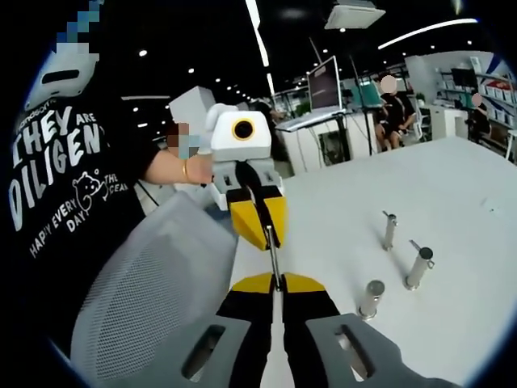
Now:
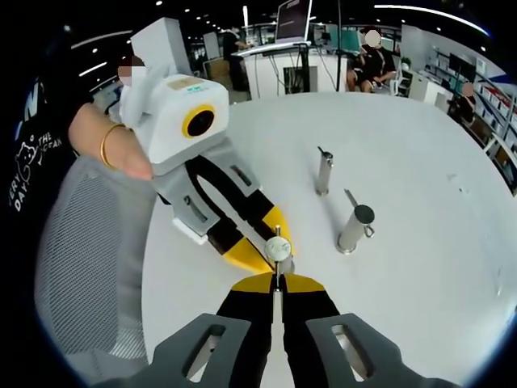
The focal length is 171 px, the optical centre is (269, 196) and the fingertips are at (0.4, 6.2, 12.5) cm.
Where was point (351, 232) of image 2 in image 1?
[416, 271]
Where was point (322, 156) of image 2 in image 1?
[388, 218]
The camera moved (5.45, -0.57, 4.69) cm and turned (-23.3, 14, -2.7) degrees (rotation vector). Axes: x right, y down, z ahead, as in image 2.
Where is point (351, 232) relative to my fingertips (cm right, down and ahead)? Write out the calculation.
In image 1: (416, 271)
Lens distortion: too large to triangulate
Estimated depth ≈ 14.1 cm
Right of the camera ≈ 7.5 cm
Down from the camera ≈ 3.3 cm
Offset = (right, down, depth) - fingertips = (7.5, 3.3, 14.1) - (0.4, 6.2, 12.5) = (7.1, -2.9, 1.6) cm
Would closing now pinch that exact spot? no
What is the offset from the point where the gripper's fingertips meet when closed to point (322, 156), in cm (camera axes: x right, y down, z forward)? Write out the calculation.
In image 1: (388, 218)
Lens distortion: too large to triangulate
Estimated depth ≈ 17.7 cm
Right of the camera ≈ 5.8 cm
Down from the camera ≈ -4.4 cm
Offset = (right, down, depth) - fingertips = (5.8, -4.4, 17.7) - (0.4, 6.2, 12.5) = (5.4, -10.6, 5.2) cm
Would closing now pinch that exact spot? no
